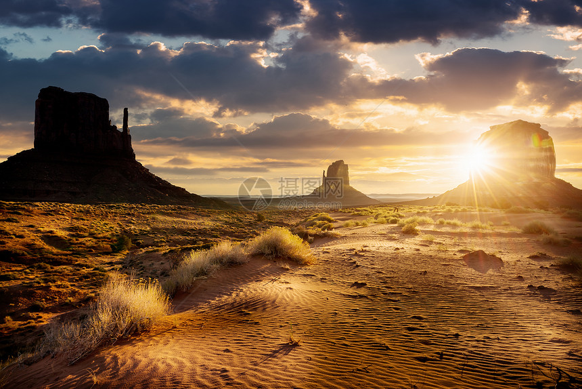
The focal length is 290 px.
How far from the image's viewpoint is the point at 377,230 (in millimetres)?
24406

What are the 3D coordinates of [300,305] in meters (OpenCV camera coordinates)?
(0.28, 3.15, 8.08)

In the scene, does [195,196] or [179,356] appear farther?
[195,196]

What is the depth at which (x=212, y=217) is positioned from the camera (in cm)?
5019

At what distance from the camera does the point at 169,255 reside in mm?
18109

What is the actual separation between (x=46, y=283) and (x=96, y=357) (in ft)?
40.8

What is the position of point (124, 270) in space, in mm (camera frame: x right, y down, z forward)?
(-9591, 4395, 16484)

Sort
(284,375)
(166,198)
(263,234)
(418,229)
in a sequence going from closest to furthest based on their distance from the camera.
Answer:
(284,375), (263,234), (418,229), (166,198)

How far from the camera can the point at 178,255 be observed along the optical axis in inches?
685

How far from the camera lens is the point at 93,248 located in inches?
874

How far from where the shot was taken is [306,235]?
2319 cm

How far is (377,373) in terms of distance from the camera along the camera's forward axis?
4.48 metres

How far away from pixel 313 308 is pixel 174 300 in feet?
16.2

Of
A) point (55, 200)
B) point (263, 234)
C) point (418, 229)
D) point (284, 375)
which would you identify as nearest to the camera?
point (284, 375)

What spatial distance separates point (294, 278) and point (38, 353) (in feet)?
24.7

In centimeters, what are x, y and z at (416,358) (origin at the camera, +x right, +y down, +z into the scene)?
(217, 283, 495)

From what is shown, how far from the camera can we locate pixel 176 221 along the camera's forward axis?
39.7 meters

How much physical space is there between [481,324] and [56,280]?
18.3 m

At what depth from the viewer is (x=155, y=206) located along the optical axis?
2122 inches

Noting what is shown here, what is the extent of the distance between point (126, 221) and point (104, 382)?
3713 cm

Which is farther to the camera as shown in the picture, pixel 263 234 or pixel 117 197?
pixel 117 197

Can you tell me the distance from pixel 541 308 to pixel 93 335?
10.5 meters

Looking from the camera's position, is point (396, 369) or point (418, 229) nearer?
point (396, 369)
